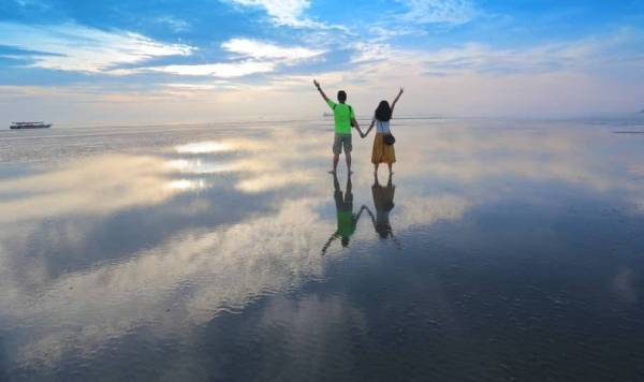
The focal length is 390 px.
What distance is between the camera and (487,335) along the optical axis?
3.32m

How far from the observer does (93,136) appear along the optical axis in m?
35.2

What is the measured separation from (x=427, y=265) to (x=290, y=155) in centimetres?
1312

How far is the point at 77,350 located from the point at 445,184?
8891 mm

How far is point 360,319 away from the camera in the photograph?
3.64 metres

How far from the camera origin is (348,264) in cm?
502

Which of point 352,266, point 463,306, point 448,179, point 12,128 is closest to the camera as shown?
point 463,306

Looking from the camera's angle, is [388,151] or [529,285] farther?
[388,151]

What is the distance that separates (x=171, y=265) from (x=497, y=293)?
397cm

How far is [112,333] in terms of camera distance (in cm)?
353

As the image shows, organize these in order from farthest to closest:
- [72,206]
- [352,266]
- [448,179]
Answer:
[448,179]
[72,206]
[352,266]

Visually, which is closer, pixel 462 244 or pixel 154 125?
pixel 462 244

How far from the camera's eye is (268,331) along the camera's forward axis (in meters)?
3.49

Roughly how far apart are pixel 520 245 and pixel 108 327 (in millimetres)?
5222

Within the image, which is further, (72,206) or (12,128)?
(12,128)

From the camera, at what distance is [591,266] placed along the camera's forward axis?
15.5ft

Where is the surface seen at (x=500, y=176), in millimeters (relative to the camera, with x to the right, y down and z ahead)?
(5141, -417, 11203)

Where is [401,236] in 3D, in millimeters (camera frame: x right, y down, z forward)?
(1255, 716, 6113)

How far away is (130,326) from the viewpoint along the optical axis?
3.63 meters

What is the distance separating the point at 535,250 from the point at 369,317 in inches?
118

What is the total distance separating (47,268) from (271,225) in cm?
325

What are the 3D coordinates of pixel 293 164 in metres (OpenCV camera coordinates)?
(-1.06, -0.98, 14.52)

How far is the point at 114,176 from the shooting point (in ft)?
41.3
